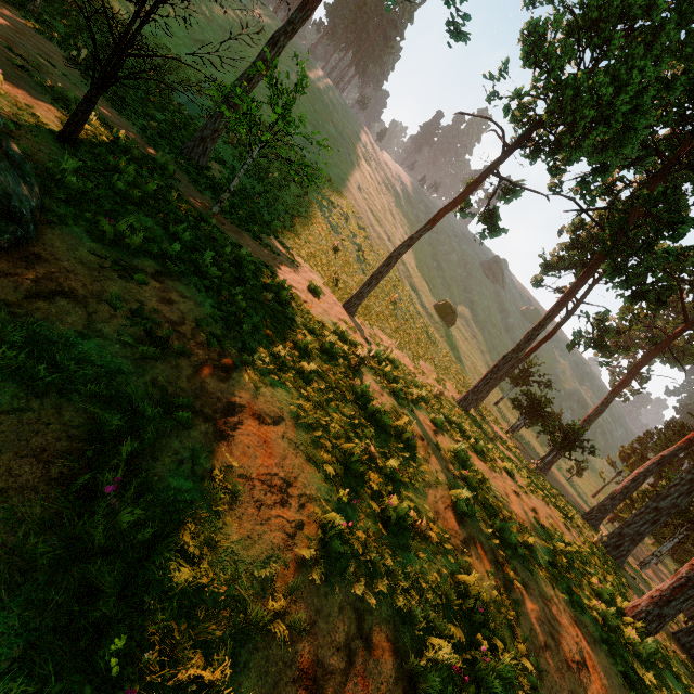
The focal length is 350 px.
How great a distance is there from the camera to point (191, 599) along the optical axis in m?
3.11

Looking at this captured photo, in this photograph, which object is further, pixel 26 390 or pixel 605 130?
pixel 605 130

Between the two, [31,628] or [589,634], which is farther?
[589,634]

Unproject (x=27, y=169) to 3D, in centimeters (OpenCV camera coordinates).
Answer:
(-442, -245, 480)

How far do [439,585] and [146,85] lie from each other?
25.3 m

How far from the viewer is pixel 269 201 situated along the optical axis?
71.3ft

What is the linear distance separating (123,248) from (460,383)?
31.4m

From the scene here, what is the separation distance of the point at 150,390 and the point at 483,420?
2760cm

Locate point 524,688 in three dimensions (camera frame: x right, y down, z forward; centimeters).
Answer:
(261, 501, 510)

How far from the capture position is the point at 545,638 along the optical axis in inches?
241

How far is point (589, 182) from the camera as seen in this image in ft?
58.0

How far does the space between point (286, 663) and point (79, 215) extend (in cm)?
659

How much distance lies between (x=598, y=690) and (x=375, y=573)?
508 cm

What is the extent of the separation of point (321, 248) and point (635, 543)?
24295 mm

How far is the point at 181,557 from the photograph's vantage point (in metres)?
3.25

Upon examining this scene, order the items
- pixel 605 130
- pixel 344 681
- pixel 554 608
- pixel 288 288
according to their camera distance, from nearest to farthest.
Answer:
pixel 344 681 → pixel 554 608 → pixel 288 288 → pixel 605 130

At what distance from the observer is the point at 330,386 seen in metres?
7.73

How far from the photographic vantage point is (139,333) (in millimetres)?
4602

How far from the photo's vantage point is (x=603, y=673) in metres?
6.46

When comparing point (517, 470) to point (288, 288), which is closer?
point (288, 288)

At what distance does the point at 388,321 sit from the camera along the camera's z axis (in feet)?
85.1

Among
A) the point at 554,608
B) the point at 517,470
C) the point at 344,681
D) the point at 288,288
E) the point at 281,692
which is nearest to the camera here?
the point at 281,692

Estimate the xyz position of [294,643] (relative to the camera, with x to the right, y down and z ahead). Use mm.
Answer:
(-536, 3023, 3537)
